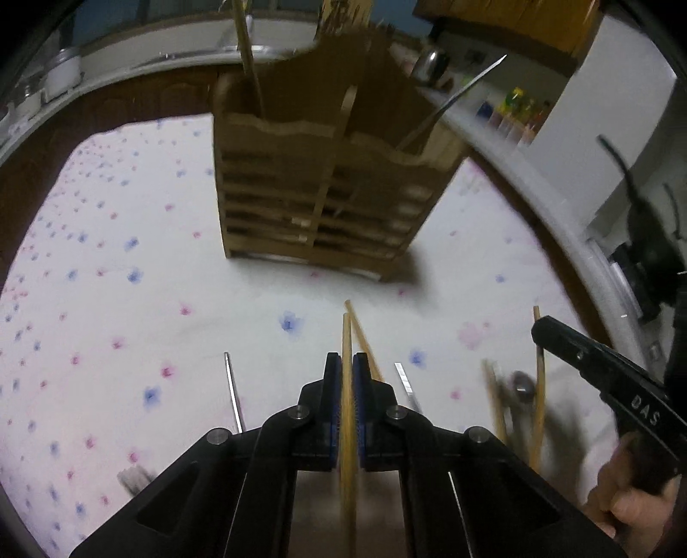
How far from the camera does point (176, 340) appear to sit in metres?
0.196

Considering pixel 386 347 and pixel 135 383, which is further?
pixel 386 347

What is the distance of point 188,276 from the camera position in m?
0.231

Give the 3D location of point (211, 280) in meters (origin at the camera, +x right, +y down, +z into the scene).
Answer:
(-0.122, -0.002, 0.235)

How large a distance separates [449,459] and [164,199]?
1.173 feet

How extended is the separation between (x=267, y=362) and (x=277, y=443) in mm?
154

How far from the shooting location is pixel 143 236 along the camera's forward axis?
238mm

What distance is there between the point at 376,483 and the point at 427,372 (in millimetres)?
124

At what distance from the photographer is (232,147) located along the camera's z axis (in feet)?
0.519

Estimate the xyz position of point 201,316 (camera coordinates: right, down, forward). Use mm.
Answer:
(-122, 28, 214)

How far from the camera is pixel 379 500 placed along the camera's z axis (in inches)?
6.53

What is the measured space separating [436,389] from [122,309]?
31.4 centimetres

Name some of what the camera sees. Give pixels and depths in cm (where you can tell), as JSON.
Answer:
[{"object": "cloth", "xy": [129, 258], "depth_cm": 22.1}, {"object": "fork", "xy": [133, 477]}, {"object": "wooden chopstick", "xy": [345, 339]}, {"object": "wooden slatted utensil holder", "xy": [326, 189]}, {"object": "spoon", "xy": [521, 386], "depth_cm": 26.9}]

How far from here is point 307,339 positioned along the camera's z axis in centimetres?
23.2

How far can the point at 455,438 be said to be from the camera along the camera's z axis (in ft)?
0.226

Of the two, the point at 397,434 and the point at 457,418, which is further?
the point at 457,418

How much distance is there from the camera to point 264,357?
21.2 cm

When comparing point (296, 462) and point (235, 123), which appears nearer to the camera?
point (296, 462)
